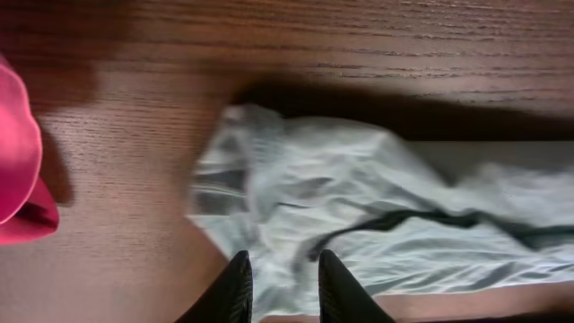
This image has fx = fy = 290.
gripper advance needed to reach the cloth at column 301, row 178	5 cm
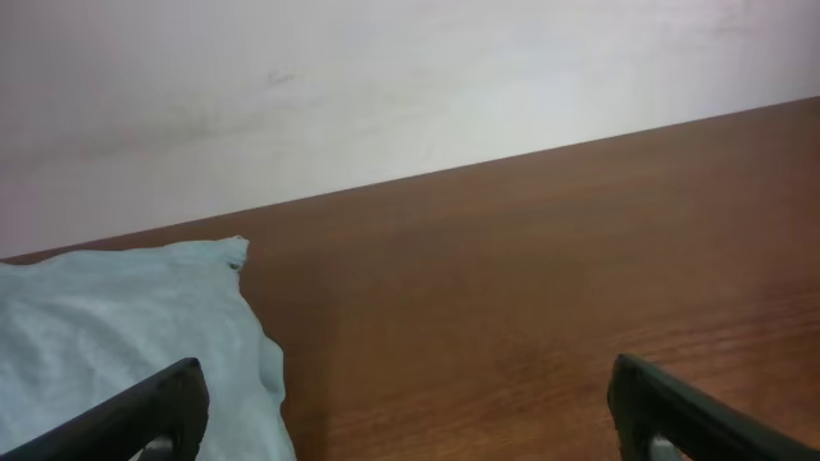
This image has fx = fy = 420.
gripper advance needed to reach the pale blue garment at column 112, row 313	12 cm
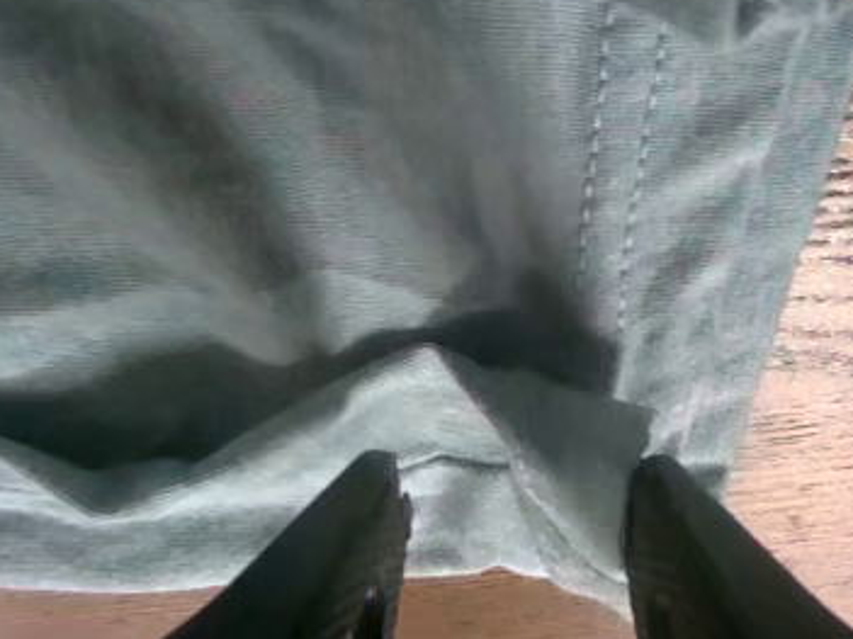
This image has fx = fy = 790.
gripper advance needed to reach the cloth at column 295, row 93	1 cm
